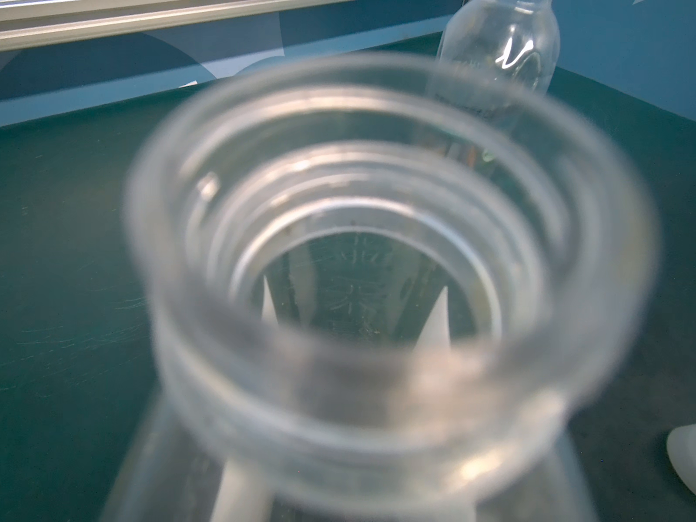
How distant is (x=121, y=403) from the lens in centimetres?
15.2

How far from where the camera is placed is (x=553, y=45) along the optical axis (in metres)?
0.14

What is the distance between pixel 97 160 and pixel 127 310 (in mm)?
173

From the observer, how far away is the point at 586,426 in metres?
0.16

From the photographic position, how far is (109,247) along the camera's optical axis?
0.21 metres

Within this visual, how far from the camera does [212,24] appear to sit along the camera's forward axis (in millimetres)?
379

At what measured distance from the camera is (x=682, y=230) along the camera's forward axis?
0.27 m

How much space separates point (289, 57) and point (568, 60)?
1.447ft

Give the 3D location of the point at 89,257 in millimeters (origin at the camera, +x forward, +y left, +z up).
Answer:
(205, 188, 2)

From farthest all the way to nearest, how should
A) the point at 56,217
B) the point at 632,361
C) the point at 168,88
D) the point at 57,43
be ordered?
the point at 168,88 > the point at 57,43 > the point at 56,217 > the point at 632,361

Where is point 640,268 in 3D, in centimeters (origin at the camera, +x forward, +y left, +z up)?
(23.8, -22.9, -0.6)

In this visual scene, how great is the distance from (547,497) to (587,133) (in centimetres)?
35.8

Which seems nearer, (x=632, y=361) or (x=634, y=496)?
(x=634, y=496)

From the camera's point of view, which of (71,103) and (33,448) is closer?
(33,448)

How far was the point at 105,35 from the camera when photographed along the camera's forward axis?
33.0 cm

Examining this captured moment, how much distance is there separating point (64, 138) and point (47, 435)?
0.28 metres

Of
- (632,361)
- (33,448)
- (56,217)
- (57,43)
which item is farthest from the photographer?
(57,43)

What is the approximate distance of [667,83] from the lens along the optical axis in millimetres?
431

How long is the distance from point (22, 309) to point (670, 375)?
1.343ft

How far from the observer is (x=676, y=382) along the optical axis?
0.591ft

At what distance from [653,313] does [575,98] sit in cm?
31.4

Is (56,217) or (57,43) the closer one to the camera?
(56,217)

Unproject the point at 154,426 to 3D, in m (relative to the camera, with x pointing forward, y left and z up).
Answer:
(0.145, 0.101, -0.081)
